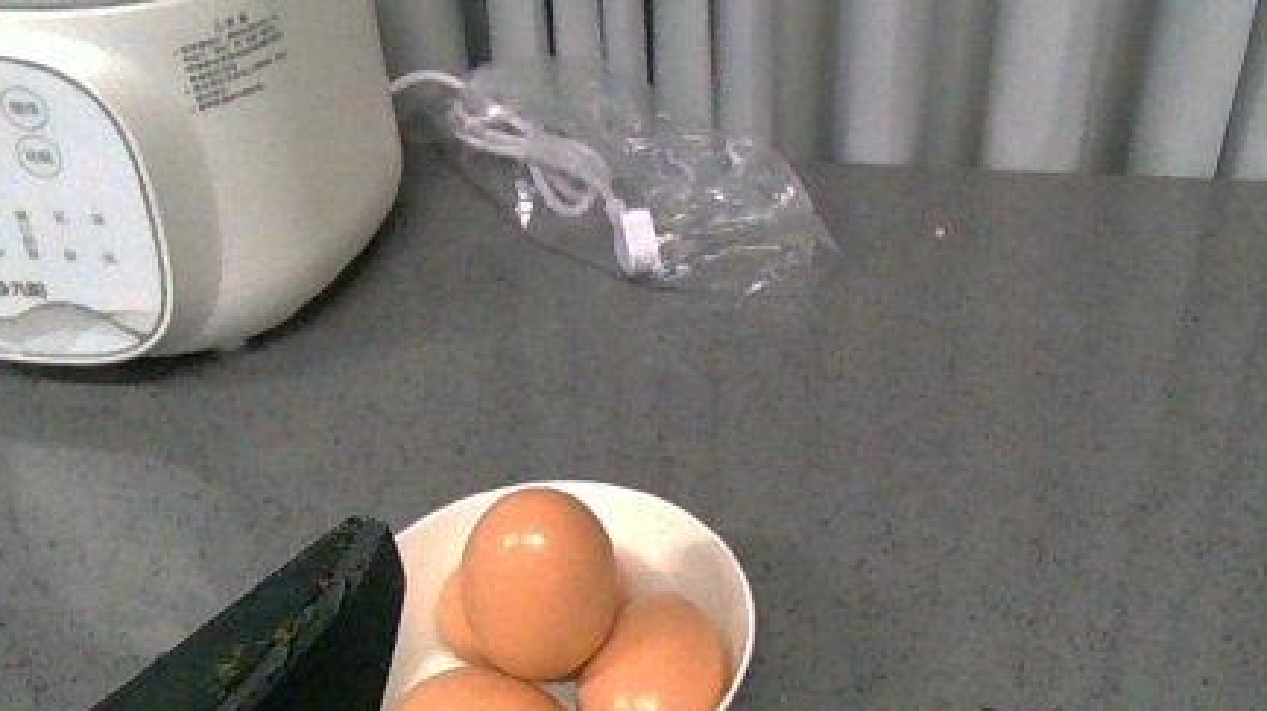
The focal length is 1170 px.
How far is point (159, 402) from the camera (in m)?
0.491
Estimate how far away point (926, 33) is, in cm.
69.2
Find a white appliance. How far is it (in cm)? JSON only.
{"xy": [106, 127], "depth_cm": 42.0}
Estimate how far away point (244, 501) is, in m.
0.438
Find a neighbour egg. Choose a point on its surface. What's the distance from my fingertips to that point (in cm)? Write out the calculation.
Where the fingertips would meet: pixel (848, 556), depth ≈ 10.0 cm
Neighbour egg: pixel (536, 557), depth ≈ 30.7 cm
Ahead = object depth - fingertip depth = 30.7 - 10.0 = 20.7 cm
Right of the fingertips ≈ -6.6 cm
Down from the fingertips ≈ 4.7 cm
Straight-line distance = √(ahead² + right² + down²) = √(20.7² + (-6.6)² + 4.7²) = 22.2 cm
